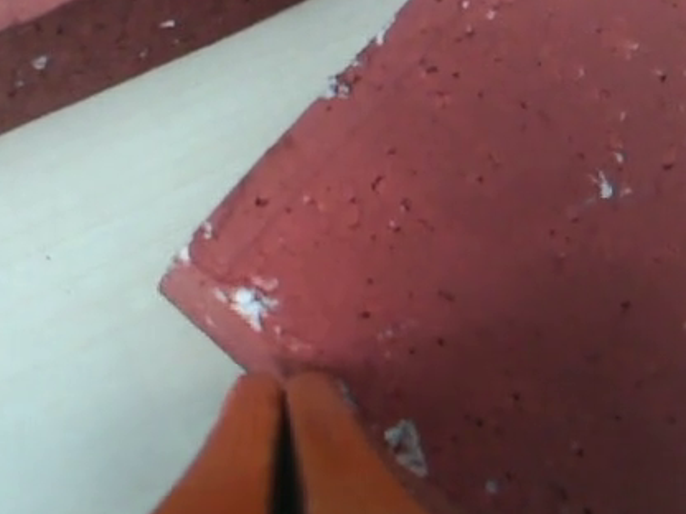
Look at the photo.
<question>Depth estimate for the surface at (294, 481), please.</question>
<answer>around 9.7 centimetres</answer>
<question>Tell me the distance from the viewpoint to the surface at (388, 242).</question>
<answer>around 12.3 centimetres</answer>
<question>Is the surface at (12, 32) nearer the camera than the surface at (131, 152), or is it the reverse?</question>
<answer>the surface at (12, 32)</answer>
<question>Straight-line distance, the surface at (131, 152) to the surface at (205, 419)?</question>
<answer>around 5.9 centimetres</answer>
